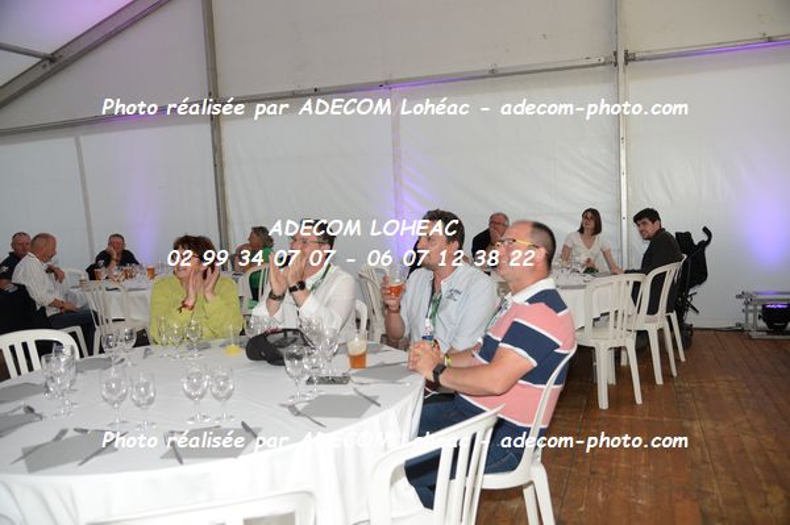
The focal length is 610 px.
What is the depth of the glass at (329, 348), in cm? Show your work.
Opposite edges: (329, 328), (327, 374)
True span ≈ 18.7 cm
Span in pixels = √((329 − 327)² + (374 − 328)²) = 46 px
Depth = focal length × true span ÷ span in pixels = 610 × 18.7 ÷ 46 = 248.0 cm
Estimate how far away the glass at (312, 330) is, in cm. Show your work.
Opposite edges: (310, 318), (314, 347)
True span ≈ 11.9 cm
Span in pixels = √((314 − 310)² + (347 − 318)²) = 29 px
Depth = focal length × true span ÷ span in pixels = 610 × 11.9 ÷ 29 = 250.3 cm
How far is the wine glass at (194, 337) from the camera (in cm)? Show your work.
Opposite edges: (193, 319), (192, 359)
True span ≈ 16.6 cm
Span in pixels = √((193 − 192)² + (359 − 319)²) = 40 px
Depth = focal length × true span ÷ span in pixels = 610 × 16.6 ÷ 40 = 253.2 cm
